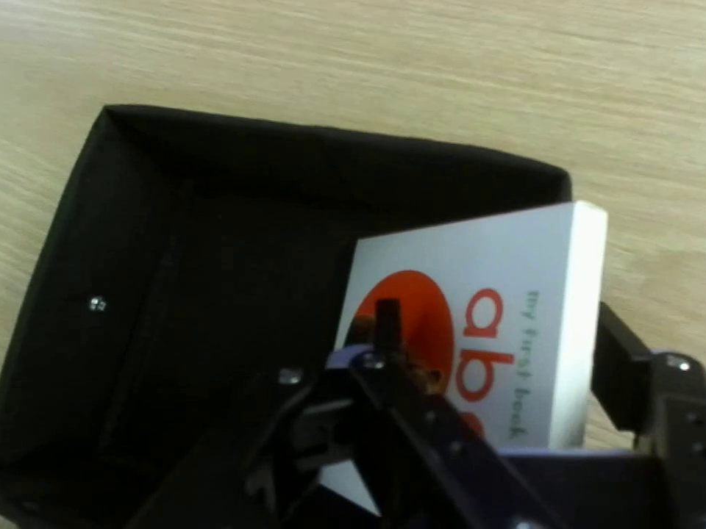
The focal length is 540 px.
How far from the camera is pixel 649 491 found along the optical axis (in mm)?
84

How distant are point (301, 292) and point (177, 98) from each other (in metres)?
0.125

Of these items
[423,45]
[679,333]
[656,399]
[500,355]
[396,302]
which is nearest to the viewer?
[656,399]

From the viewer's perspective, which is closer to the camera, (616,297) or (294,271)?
(616,297)

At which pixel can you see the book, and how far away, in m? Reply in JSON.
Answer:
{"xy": [476, 317], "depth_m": 0.137}

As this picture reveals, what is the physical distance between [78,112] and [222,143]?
0.139 metres

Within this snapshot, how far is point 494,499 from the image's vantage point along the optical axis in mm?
73

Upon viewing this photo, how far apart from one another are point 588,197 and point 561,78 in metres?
0.056

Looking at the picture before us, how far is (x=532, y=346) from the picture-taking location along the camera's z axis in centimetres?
12.0

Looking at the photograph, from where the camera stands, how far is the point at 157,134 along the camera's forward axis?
202 millimetres

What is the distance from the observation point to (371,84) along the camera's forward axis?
0.251 metres

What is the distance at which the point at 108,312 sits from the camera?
0.223 m

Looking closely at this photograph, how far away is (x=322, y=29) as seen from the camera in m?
0.266

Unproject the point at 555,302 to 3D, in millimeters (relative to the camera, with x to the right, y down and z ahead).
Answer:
(45, 9, 118)

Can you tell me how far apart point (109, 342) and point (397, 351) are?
144mm

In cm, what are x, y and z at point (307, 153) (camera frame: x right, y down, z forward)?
(-1.5, -3.8, 18.7)

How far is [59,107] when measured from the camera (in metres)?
0.297

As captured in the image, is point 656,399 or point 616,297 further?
point 616,297
